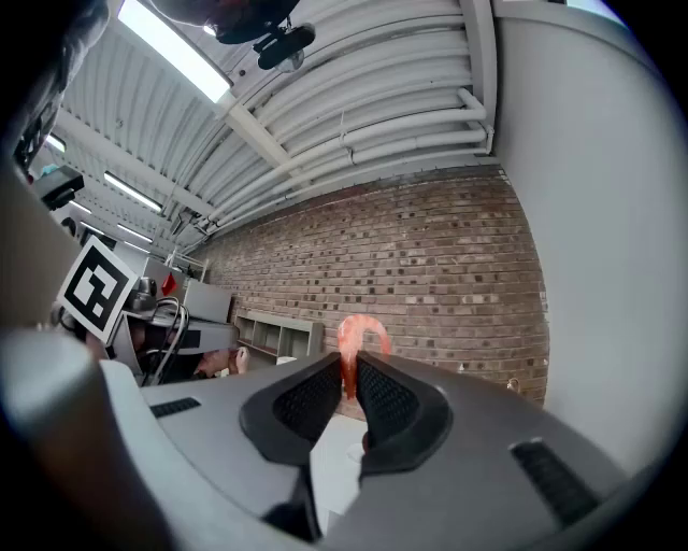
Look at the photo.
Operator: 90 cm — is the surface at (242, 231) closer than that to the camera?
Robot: No.
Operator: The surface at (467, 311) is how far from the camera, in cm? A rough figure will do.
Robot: Approximately 74 cm.
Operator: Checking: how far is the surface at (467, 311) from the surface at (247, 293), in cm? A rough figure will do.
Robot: Approximately 192 cm.
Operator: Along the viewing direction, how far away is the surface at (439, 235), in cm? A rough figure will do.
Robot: Approximately 94 cm.
